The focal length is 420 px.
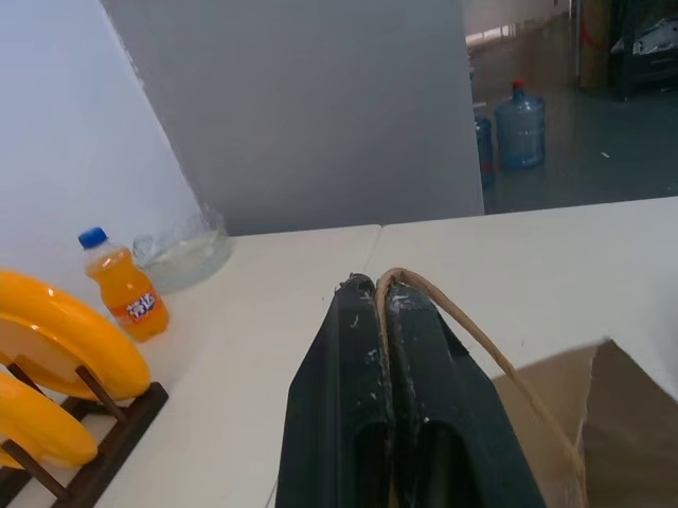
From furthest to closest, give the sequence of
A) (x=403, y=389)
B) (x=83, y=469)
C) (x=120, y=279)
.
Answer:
1. (x=120, y=279)
2. (x=83, y=469)
3. (x=403, y=389)

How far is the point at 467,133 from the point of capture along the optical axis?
0.698 meters

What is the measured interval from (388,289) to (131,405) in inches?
17.68

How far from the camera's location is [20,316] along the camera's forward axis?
13.06 inches

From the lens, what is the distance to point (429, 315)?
75 mm

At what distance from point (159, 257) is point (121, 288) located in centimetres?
14.4

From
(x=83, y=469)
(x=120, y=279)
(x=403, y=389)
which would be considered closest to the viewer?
(x=403, y=389)

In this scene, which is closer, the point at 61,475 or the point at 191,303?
the point at 61,475

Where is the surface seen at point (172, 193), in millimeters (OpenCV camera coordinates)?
(-330, -133, 831)

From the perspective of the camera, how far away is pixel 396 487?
6.3 centimetres

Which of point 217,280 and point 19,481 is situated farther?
point 217,280

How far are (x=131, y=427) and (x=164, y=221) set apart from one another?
1.563 ft

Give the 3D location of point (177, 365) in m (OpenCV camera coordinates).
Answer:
(-0.196, 0.128, 0.509)

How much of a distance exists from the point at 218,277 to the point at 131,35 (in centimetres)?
45.4

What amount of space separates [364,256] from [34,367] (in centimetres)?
40.3

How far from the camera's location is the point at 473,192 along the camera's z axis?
0.747 metres

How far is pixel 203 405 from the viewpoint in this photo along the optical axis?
44.2 centimetres

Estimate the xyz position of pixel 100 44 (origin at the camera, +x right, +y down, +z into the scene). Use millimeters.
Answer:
(-400, -362, 696)

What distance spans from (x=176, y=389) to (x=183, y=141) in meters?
0.526

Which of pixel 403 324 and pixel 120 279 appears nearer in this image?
pixel 403 324

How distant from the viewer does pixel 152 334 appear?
22.58 inches

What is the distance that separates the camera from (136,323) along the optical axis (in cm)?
55.9

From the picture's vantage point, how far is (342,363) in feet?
0.213
